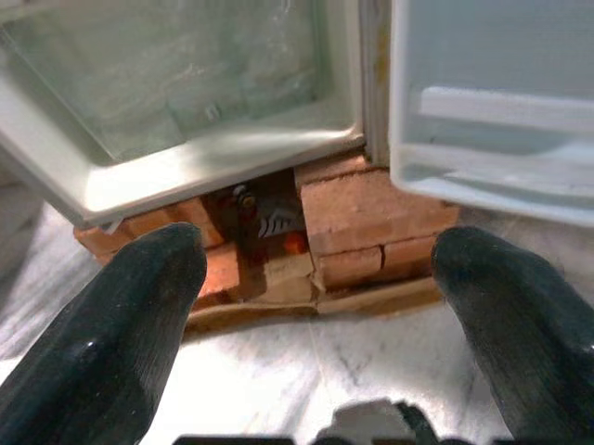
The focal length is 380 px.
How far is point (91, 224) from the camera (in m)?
0.55
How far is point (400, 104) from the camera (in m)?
0.33
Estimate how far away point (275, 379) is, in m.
0.61
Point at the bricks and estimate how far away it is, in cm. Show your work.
Pixel: (371, 223)
Edges: (373, 171), (387, 243)
Span in the image = sqrt((387 - 373)^2 + (243 - 171)^2) = 73 px
Real span: about 10.7 cm
Distance from the camera = focal length * real span / span in the image = 380 * 10.7 / 73 = 55.7 cm
